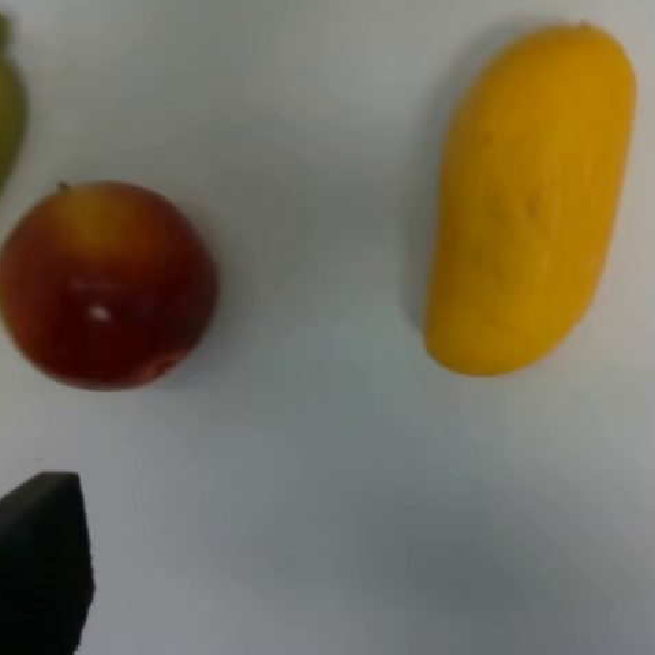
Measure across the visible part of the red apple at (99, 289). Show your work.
Physical span ≈ 7.0 cm
Opposite edges: (21, 350), (187, 222)
Span in pixels = √((187 - 21)² + (350 - 222)²) = 210 px
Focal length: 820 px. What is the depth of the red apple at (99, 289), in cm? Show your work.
Distance from the camera = focal length × physical span / span in pixels = 820 × 7.0 / 210 = 27.3 cm
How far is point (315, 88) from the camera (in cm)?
32.1
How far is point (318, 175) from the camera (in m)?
0.33
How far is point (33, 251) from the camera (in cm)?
26.7
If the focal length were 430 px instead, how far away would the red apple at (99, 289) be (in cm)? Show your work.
Distance from the camera = focal length × physical span / span in pixels = 430 × 7.0 / 210 = 14.3 cm
